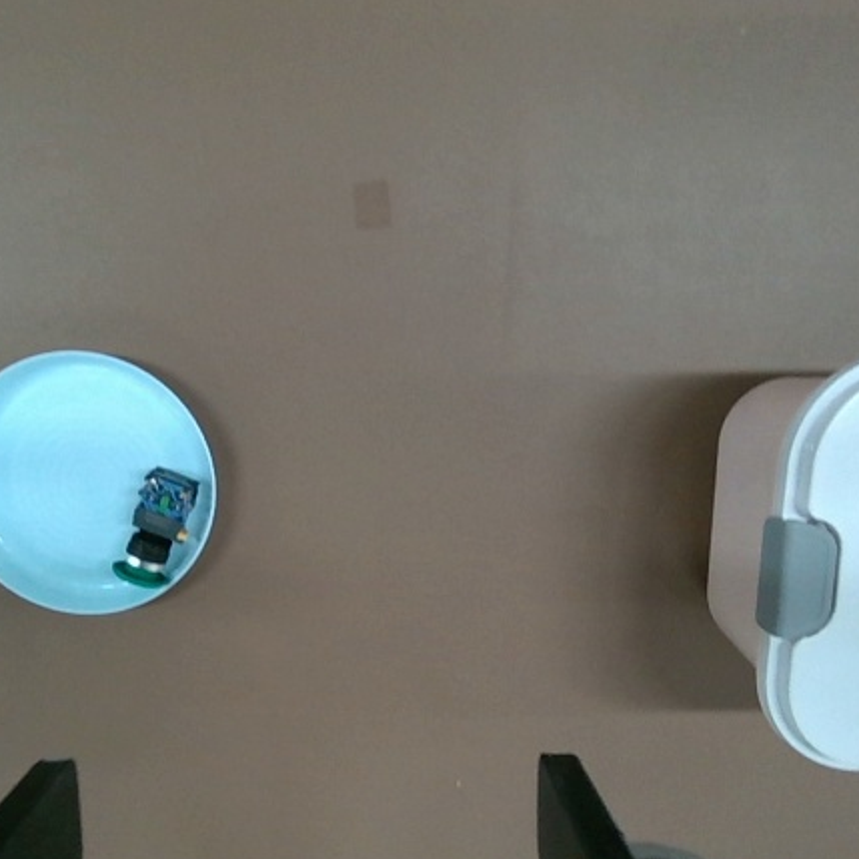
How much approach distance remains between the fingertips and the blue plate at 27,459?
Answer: The along-axis distance from the fingertips to the blue plate at 27,459 works out to 383 millimeters.
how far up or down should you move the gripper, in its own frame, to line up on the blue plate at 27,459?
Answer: For the arm to point straight at the blue plate at 27,459, its up/down shift in gripper coordinates is 42 millimeters up.
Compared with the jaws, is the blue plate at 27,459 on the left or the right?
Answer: Aligning the TCP with the blue plate at 27,459 requires a shift to the left.
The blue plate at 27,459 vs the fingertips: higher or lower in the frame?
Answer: In the frame, the blue plate at 27,459 appears higher than the fingertips.
